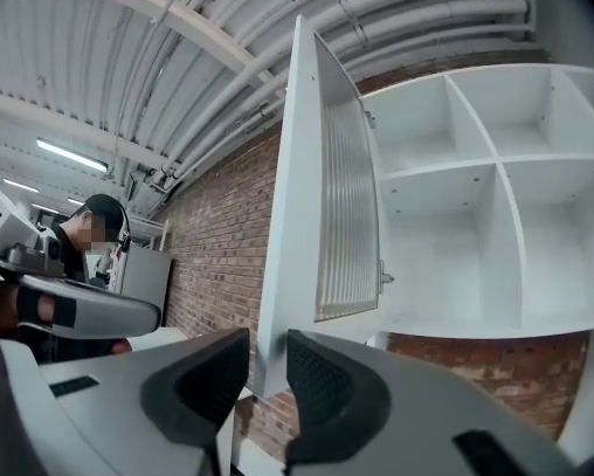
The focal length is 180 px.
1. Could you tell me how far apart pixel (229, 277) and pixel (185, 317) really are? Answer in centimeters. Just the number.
78
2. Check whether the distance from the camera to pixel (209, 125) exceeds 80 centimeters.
yep
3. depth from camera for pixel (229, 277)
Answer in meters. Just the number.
1.09
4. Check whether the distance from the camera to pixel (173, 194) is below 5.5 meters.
yep
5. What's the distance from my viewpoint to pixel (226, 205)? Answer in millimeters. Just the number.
1369
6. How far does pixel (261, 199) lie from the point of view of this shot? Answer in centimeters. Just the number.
111
